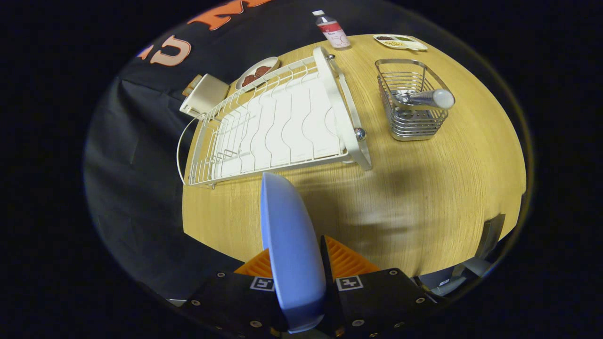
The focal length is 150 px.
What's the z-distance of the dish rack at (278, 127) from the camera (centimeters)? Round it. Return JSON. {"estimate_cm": 28}
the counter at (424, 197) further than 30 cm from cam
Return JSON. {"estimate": false}
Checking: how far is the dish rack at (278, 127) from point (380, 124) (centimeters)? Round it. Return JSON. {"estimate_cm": 19}
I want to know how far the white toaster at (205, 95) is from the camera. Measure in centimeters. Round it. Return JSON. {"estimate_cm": 39}
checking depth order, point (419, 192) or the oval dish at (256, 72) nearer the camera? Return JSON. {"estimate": "point (419, 192)"}
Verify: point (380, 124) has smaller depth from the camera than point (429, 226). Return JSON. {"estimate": false}
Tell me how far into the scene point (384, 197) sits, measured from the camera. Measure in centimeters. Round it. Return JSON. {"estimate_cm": 18}
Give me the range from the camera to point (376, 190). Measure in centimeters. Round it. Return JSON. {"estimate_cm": 18}
